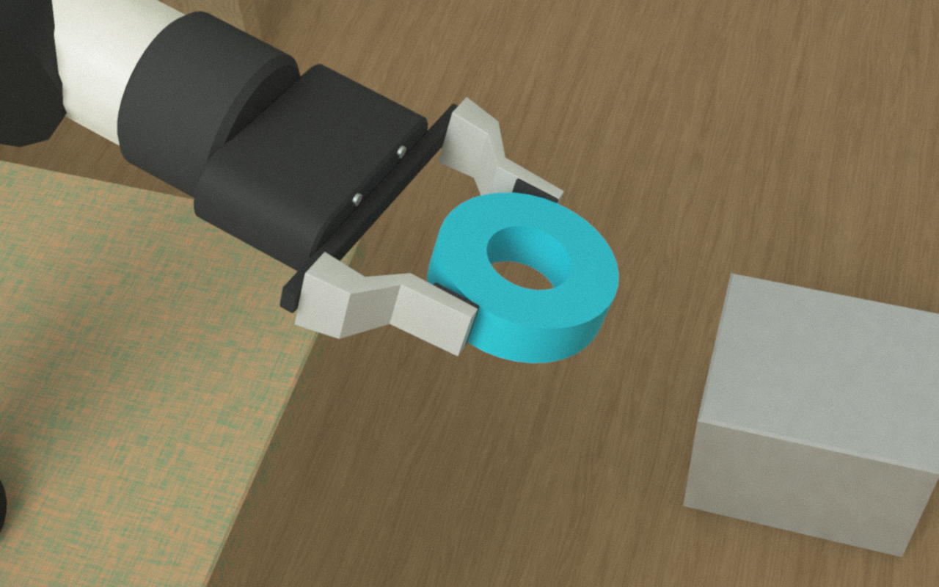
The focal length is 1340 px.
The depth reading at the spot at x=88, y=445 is 0.89 m.
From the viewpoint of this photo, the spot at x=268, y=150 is 0.48 m away.
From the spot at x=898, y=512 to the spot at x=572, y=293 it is 1.36 m.
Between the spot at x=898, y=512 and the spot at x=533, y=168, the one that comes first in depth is the spot at x=898, y=512.
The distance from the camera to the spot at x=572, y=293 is 0.48 m.
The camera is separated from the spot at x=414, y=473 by 1.91 m.
